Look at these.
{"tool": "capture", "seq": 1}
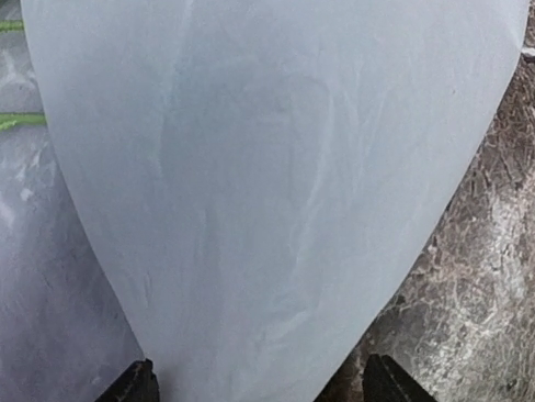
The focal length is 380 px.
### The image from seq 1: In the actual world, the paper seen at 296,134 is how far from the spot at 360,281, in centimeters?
5.6 centimetres

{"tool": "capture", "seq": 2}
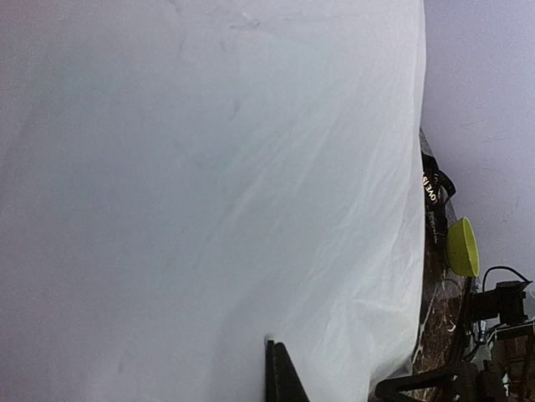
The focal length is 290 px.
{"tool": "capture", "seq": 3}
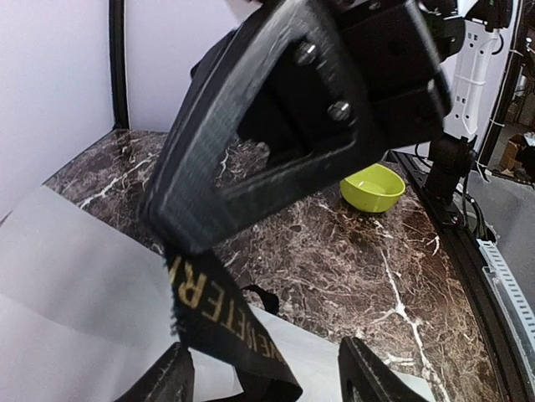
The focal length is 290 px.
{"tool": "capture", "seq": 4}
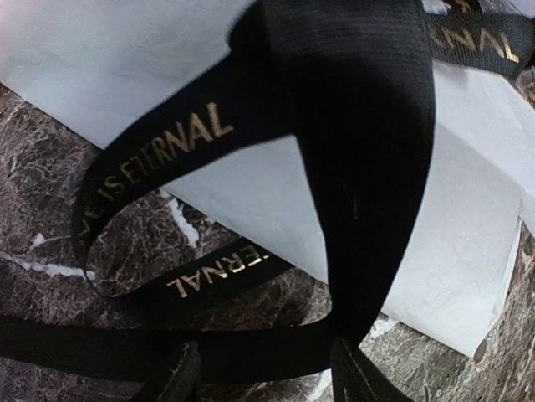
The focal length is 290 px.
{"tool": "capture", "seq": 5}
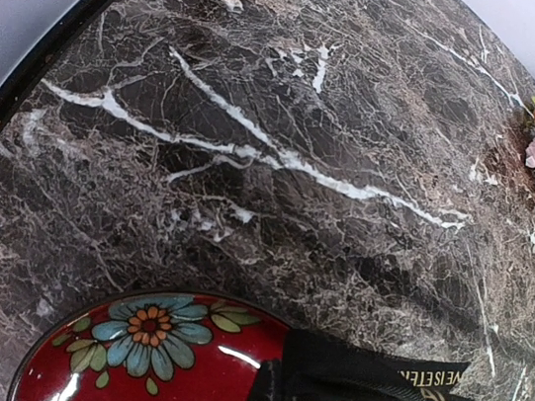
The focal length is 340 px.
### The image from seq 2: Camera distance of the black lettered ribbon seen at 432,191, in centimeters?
43.5 centimetres

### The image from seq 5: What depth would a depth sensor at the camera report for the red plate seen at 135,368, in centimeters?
12.5 centimetres

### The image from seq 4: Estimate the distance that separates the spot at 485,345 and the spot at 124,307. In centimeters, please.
21.6 centimetres

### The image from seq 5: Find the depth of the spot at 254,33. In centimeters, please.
19.1 centimetres

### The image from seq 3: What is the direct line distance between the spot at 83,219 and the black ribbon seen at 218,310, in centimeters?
19.2 centimetres

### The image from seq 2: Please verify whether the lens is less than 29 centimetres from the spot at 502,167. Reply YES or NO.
NO

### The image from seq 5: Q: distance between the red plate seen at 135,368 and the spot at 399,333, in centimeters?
14.7 centimetres

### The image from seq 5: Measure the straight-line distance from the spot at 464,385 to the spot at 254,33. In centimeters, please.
28.3 centimetres

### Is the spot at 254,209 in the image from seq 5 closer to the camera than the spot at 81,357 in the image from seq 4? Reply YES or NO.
NO

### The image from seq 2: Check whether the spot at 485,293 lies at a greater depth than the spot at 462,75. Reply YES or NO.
NO

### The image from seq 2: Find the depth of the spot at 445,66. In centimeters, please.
57.4 centimetres

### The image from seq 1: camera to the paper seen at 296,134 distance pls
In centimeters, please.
13.3 centimetres

